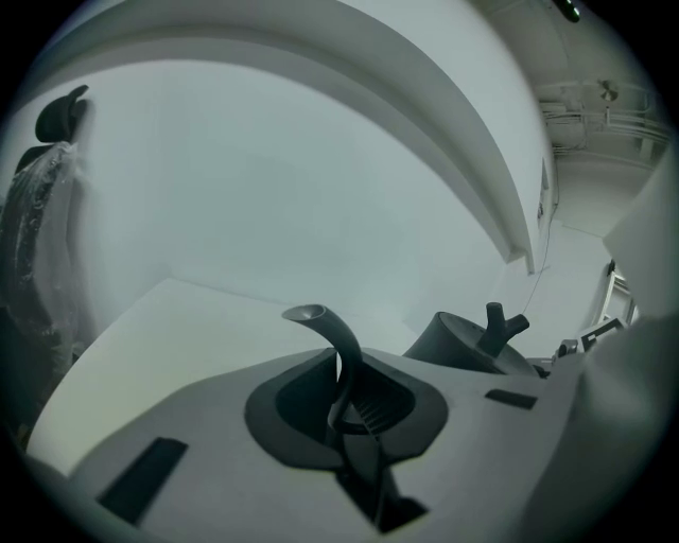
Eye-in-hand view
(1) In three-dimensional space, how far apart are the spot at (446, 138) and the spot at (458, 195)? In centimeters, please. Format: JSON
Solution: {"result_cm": 21.9}
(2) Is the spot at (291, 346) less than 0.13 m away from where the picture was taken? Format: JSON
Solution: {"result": false}
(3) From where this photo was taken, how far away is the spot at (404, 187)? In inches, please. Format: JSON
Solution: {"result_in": 16.5}
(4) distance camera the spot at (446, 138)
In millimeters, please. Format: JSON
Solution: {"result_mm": 396}
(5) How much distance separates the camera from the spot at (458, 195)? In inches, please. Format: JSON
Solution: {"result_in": 19.7}
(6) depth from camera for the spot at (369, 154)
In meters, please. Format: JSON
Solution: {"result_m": 0.354}
